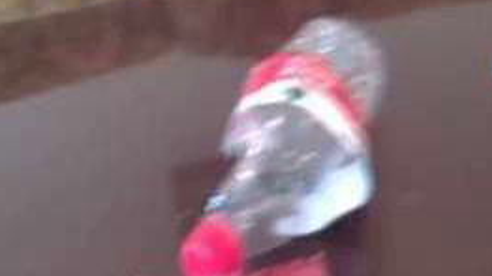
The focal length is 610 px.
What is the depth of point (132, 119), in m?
0.551
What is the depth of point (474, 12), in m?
0.641
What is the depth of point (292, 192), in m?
0.385
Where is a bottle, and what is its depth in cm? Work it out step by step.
Pixel: (305, 109)
Opposite edges: (266, 251), (350, 22)
Size in pixels = √((350 - 266)² + (251 - 22)²) = 244 px
Physical size ≈ 16.6 cm
Distance = focal length × physical size / size in pixels = 610 × 16.6 / 244 = 41.5 cm
